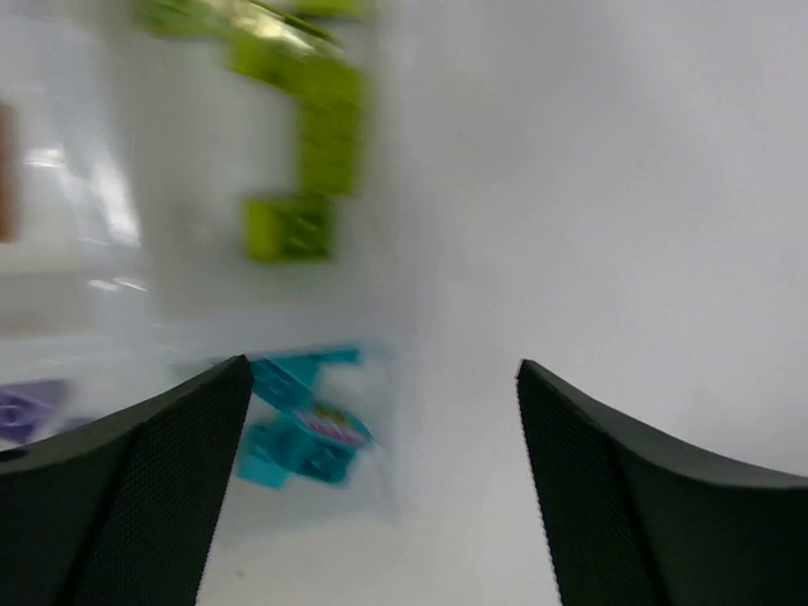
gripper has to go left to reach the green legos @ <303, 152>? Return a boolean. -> true
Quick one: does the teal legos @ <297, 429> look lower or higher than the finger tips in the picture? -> In the picture, the teal legos @ <297, 429> appears lower than the finger tips.
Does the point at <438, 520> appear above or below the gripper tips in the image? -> In the image, the point at <438, 520> is below the gripper tips.
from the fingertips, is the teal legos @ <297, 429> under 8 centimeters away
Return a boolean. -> false
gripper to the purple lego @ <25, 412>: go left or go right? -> The answer is left.
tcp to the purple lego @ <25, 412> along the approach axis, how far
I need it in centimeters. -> 4.0 centimeters more.
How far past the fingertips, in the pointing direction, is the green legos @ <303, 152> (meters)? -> About 0.128 meters.
